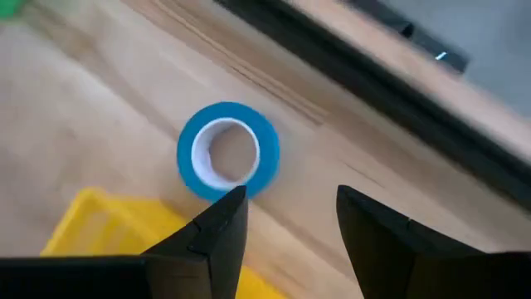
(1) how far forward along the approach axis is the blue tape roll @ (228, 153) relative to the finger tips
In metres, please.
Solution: The fingertips would come level with the blue tape roll @ (228, 153) after a forward move of 0.073 metres.
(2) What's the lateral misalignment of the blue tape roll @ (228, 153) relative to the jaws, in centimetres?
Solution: Centering the tool tip on the blue tape roll @ (228, 153) calls for a sideways translation of 3.8 centimetres to the left.
